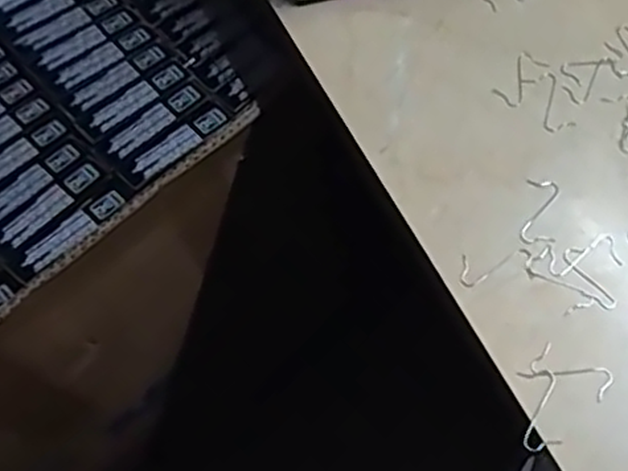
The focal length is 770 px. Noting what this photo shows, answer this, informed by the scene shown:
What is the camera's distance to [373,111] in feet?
1.301

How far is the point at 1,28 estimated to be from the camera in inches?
21.19

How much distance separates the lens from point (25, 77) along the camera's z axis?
51.0cm

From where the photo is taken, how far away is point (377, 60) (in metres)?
0.414

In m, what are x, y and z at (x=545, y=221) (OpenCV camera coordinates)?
(0.113, -0.007, 0.361)

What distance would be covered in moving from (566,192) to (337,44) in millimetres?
149

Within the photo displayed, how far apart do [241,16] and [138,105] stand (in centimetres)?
8.8

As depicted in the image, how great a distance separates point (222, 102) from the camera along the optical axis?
48.5 cm

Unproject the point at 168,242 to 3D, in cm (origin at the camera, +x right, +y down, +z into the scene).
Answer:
(-8.8, 0.4, 51.2)

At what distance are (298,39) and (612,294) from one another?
0.708 feet

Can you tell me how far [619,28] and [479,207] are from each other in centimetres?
13.9

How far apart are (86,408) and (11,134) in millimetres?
216

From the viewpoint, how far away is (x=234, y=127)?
0.473m

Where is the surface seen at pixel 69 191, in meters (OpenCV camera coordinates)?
(-0.135, -0.026, 0.472)

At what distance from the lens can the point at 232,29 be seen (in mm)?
506

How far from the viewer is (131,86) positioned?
49.2 cm

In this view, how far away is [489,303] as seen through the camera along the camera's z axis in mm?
347
